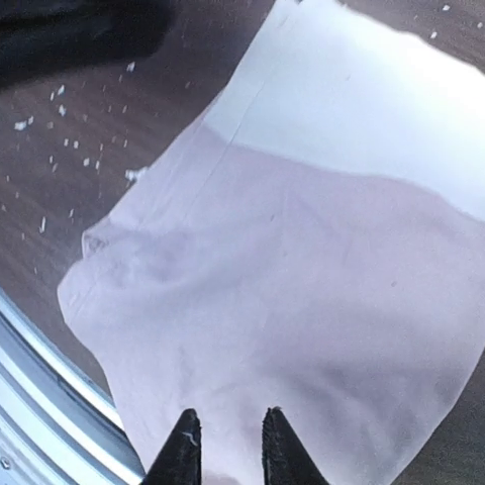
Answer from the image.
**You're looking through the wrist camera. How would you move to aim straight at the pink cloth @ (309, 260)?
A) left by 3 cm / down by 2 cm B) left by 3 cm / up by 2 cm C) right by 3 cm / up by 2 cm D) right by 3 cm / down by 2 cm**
C)

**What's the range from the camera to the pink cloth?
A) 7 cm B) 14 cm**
B)

